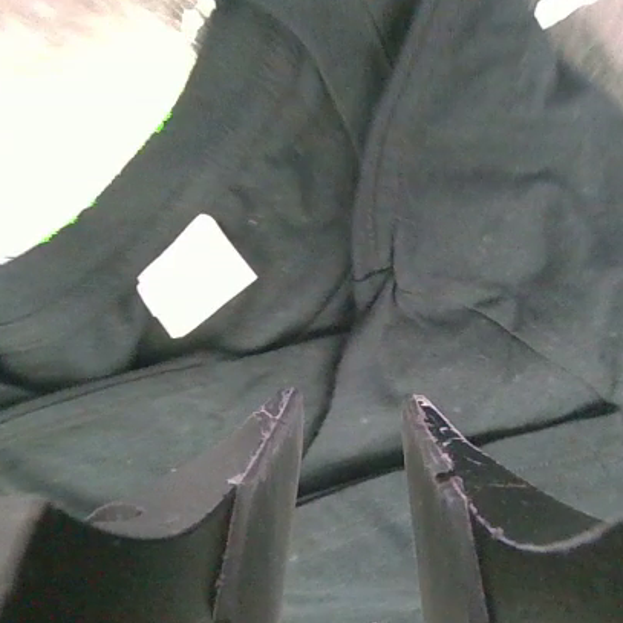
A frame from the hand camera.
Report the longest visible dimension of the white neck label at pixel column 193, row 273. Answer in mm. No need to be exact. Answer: Around 36 mm
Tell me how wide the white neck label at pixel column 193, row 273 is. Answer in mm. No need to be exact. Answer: Around 25 mm
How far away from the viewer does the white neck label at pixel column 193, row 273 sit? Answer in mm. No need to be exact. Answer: Around 198 mm
